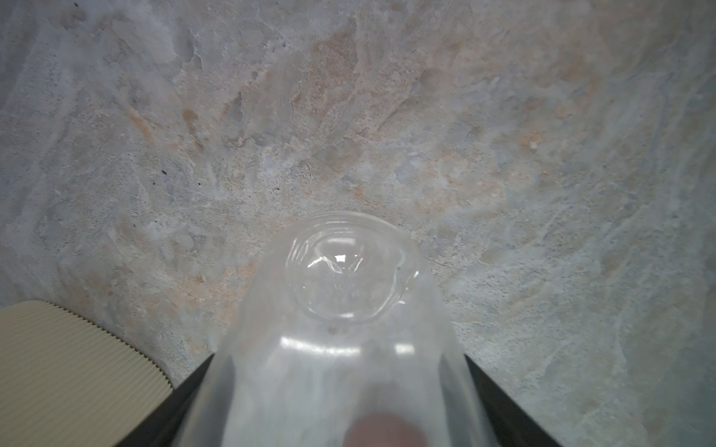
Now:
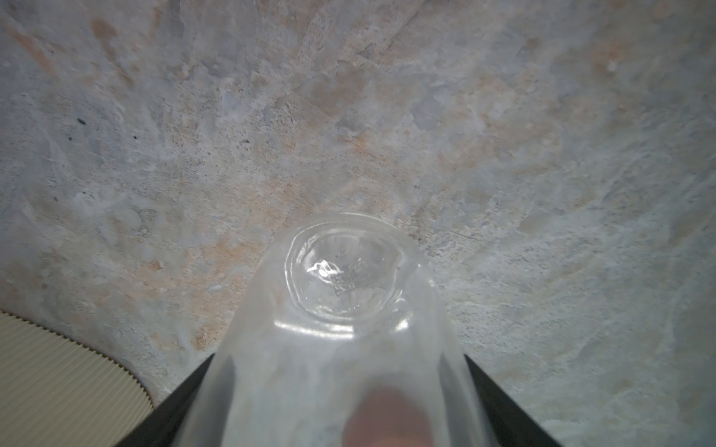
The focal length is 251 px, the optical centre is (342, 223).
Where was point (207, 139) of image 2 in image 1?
[250, 187]
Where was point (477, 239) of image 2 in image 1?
[448, 266]
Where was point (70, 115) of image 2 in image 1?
[157, 167]
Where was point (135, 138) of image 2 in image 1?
[199, 184]
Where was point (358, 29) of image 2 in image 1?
[358, 119]
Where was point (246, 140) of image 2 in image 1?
[277, 187]
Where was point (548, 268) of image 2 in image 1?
[508, 292]
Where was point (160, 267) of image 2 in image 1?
[202, 281]
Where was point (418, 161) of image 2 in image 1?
[400, 206]
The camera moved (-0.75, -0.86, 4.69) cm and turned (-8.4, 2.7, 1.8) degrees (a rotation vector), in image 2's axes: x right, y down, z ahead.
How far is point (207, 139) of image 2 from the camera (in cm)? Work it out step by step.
In image 1: (250, 187)
Lens distortion: small
Corrected for the turn = (250, 187) rotated by (8.4, -2.7, -1.8) degrees = (231, 151)
Shift in x = 231 - 207 = 24 px
Pixels from centre = 231 - 342 = -111 px
Depth = (focal length × move right - pixels from centre × move ahead) / shift = (251 × (-0.75) - (-111) × 4.69) / 24 = (-188.25 - (-520.59)) / 24 = 332.34 / 24 = 13.8 cm
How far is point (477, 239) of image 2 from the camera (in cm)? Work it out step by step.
In image 1: (448, 266)
Lens distortion: small
Corrected for the turn = (448, 266) rotated by (8.4, -2.7, -1.8) degrees = (434, 225)
Shift in x = 434 - 477 = -43 px
Pixels from centre = 434 - 342 = 92 px
Depth = (focal length × move right - pixels from centre × move ahead) / shift = (251 × (-0.75) - 92 × 4.69) / (-43) = (-188.25 - 431.48) / (-43) = -619.73 / (-43) = 14.4 cm
